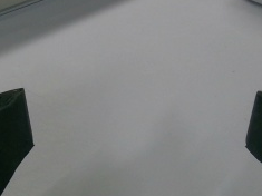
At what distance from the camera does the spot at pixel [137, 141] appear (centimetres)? 15.1cm
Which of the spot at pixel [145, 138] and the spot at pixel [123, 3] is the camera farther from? the spot at pixel [123, 3]
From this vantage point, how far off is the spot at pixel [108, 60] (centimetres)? 18.9cm
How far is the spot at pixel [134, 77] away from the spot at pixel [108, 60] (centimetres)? 2.5cm
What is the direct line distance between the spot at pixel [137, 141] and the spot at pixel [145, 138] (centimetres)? 0.6cm
